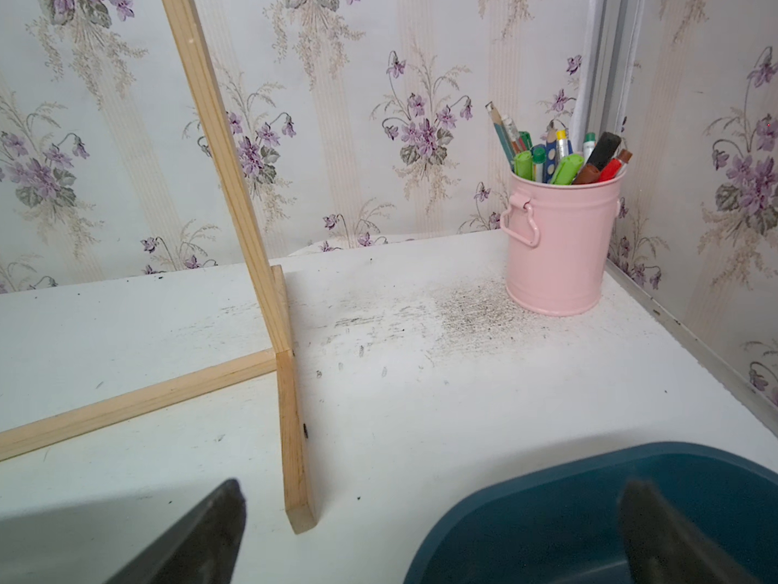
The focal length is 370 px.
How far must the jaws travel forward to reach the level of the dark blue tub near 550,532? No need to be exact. Roughly 0.04 m.
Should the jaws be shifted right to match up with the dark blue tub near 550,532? Yep.
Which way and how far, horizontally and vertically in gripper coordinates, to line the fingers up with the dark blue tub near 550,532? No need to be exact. 0.05 m to the right, 0.07 m down.
